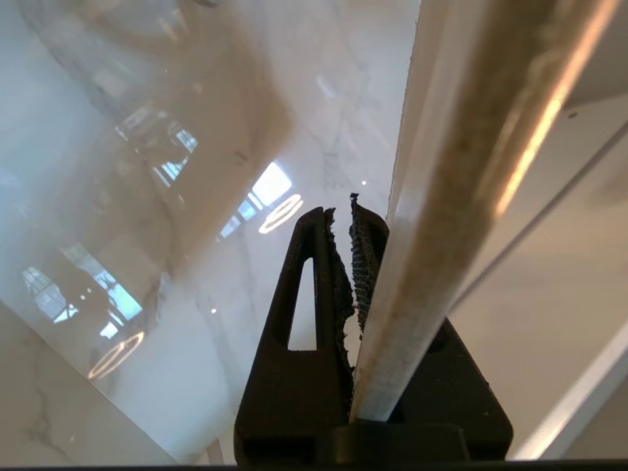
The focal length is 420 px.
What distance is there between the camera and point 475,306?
0.291 metres

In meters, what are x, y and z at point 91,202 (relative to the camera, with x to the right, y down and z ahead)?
(-0.161, -0.024, 0.299)

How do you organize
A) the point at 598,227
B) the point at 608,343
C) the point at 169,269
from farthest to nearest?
the point at 169,269
the point at 598,227
the point at 608,343

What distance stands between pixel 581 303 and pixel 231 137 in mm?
260

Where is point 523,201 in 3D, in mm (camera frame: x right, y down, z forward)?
(176, -28, 359)

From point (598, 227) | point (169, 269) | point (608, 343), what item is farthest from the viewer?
point (169, 269)

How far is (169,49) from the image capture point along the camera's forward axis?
307 mm

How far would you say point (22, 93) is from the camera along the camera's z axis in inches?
10.95

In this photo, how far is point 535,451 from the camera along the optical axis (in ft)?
0.630

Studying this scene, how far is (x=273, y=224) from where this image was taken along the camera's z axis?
1.139 ft

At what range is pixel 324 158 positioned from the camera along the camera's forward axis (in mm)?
357

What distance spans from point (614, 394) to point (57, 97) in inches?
22.54

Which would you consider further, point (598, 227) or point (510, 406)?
point (598, 227)

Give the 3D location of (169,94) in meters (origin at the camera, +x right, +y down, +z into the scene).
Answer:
(-0.108, -0.105, 0.310)

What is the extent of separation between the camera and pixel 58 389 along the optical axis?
26.7cm

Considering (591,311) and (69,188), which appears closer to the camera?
(591,311)

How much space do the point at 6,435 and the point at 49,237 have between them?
137mm

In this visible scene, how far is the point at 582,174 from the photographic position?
0.343m

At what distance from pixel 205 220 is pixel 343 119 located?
14.3cm

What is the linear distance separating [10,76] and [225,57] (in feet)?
0.480

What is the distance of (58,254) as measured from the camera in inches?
11.58

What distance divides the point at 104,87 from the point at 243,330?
0.211m

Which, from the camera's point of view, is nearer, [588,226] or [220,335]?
[588,226]
